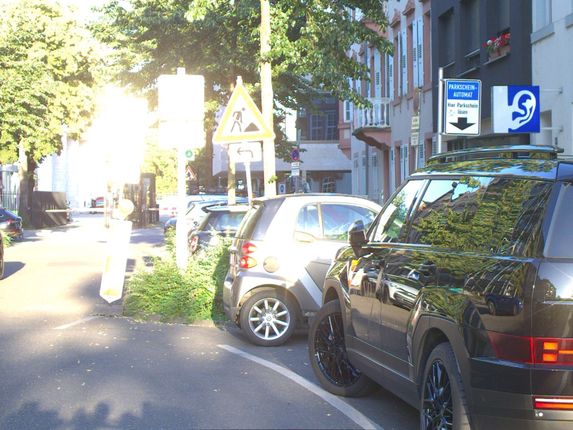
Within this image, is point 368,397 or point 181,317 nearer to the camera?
point 368,397

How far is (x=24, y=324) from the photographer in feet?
49.5

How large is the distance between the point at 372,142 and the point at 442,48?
13.7 m

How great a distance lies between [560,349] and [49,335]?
9.24 meters

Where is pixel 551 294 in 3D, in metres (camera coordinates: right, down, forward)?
(1.16, 0.35, 5.41)

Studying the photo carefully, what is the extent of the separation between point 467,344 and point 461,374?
184 millimetres

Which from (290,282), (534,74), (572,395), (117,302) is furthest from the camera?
(534,74)

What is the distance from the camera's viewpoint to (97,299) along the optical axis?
759 inches

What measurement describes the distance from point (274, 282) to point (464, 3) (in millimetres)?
17983

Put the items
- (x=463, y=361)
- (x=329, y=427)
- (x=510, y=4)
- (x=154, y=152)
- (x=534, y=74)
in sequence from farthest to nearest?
(x=510, y=4) → (x=534, y=74) → (x=154, y=152) → (x=329, y=427) → (x=463, y=361)

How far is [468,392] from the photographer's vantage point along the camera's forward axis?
19.5 ft

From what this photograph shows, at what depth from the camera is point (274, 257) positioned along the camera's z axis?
12.4 meters

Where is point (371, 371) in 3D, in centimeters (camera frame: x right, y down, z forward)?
(58, 106, 834)

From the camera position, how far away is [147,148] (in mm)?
16632

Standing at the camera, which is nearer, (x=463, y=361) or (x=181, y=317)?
(x=463, y=361)

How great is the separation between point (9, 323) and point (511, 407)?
10699mm

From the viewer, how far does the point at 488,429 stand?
19.8 ft

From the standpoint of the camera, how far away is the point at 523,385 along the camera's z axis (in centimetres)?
542

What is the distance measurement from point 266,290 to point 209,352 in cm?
84

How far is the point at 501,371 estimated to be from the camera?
18.5 feet

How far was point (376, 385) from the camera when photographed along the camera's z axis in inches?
349

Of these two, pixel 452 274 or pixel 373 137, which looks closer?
pixel 452 274

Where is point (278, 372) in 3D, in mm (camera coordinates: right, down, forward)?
(-65, 1340, 10519)
